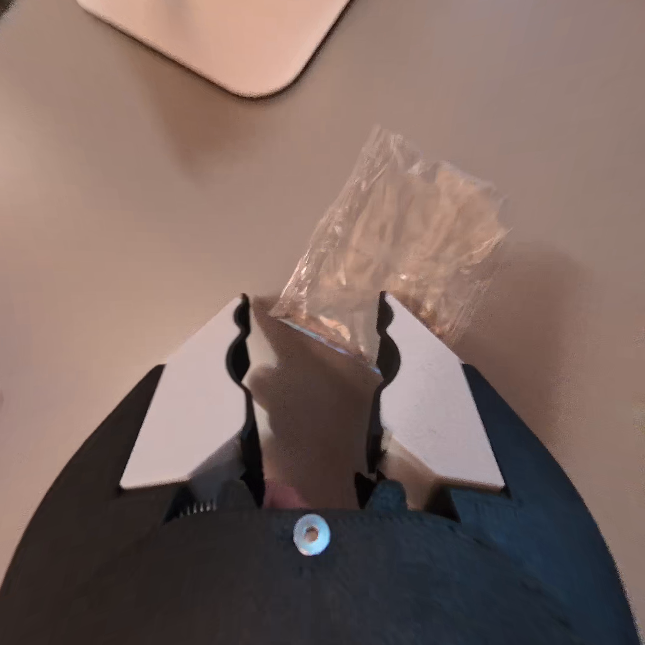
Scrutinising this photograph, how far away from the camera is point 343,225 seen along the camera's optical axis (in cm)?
16.0

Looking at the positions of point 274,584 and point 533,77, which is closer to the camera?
point 274,584

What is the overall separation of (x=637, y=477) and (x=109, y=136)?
0.325m

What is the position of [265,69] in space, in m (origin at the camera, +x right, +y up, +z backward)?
(-0.033, 0.141, -0.170)

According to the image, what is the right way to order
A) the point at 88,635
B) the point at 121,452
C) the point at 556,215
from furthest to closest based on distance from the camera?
the point at 556,215 → the point at 121,452 → the point at 88,635

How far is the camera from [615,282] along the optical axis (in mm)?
148

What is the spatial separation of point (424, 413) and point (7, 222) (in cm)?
24.9

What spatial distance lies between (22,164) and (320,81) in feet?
0.606

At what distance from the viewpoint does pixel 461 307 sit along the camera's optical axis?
151mm

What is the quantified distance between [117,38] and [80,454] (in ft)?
0.805

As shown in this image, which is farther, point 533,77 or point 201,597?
point 533,77

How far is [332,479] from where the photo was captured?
0.475 feet

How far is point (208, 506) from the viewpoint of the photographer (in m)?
0.066

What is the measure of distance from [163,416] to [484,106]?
0.673 feet

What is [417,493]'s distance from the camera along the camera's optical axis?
0.065m

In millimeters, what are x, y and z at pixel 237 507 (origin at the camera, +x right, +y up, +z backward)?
(-16, -35, -55)

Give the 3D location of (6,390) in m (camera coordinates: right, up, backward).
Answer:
(-0.177, -0.039, -0.161)

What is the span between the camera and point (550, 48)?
16.2 centimetres

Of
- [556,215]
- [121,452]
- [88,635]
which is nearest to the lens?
[88,635]

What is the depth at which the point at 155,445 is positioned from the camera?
0.215 feet

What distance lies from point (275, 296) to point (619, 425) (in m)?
0.173

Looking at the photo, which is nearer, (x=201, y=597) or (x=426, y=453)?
(x=201, y=597)

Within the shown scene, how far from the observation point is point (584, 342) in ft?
0.477
